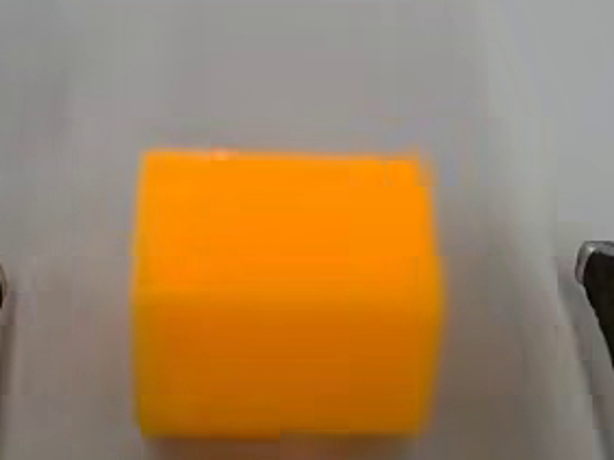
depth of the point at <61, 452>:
94 mm
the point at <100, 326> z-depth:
102 mm
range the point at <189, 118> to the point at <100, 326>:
35 mm
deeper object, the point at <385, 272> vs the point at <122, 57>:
the point at <122, 57>
